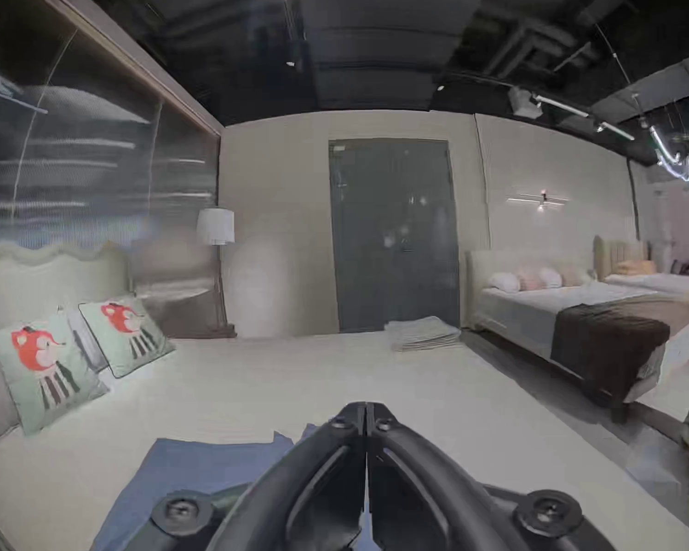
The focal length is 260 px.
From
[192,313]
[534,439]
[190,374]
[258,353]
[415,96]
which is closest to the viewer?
[534,439]

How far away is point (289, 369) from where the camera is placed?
0.91 metres

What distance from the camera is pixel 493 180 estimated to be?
2.77 meters

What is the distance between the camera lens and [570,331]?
3.847 ft

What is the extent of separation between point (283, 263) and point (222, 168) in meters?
1.46

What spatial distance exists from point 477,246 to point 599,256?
86.64 inches

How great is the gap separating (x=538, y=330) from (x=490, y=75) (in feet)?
10.86

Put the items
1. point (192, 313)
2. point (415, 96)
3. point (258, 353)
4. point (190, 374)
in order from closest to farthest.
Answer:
point (190, 374) → point (258, 353) → point (192, 313) → point (415, 96)

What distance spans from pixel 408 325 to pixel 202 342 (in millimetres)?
1121

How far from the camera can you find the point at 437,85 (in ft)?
6.46

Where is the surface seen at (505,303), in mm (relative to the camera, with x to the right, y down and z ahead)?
(1457, 244, 2055)

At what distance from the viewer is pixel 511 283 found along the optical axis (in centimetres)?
227.3

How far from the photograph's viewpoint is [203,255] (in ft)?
8.33

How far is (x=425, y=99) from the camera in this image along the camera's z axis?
8.373 feet

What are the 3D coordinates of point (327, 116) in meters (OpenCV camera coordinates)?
(-0.245, -1.938, 2.822)

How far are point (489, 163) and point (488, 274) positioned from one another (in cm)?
144.7

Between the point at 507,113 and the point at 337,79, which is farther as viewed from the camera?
the point at 507,113

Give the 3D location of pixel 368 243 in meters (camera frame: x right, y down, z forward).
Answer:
(0.261, -0.353, 2.892)

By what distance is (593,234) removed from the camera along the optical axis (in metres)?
2.71

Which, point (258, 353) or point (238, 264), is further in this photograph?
point (238, 264)

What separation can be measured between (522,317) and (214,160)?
365.6cm

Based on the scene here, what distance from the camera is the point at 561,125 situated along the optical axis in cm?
264.3
